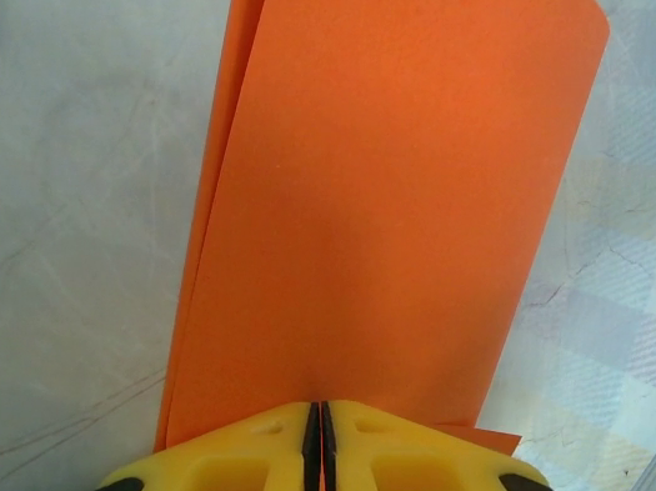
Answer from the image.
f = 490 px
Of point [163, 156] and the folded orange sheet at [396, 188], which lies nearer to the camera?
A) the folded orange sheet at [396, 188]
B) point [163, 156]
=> B
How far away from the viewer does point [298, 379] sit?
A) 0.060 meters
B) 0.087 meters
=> B
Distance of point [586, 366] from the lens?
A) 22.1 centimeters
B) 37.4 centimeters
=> A
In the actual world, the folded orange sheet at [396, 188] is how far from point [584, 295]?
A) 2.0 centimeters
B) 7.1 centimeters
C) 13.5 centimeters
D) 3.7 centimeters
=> C
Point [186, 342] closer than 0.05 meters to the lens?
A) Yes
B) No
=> B
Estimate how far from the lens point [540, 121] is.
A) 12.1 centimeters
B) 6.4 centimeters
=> A
